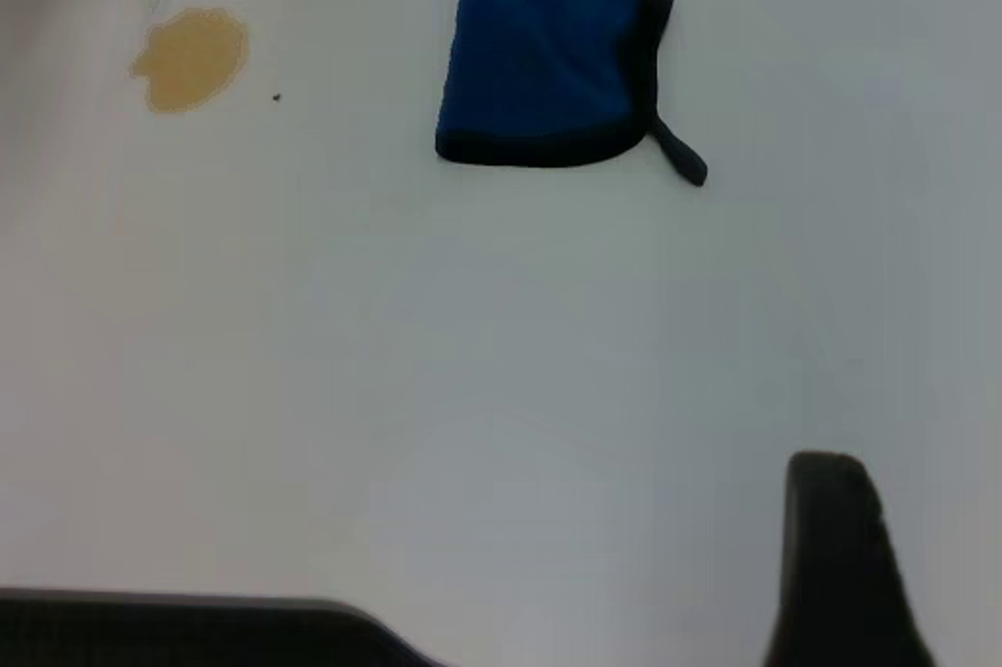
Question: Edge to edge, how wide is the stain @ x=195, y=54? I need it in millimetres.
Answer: 55 mm

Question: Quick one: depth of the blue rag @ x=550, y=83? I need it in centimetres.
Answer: 57.9 cm

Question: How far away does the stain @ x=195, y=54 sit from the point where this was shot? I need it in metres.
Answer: 0.602 m

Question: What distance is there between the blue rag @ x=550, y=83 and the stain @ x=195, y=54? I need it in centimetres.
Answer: 18.4 cm

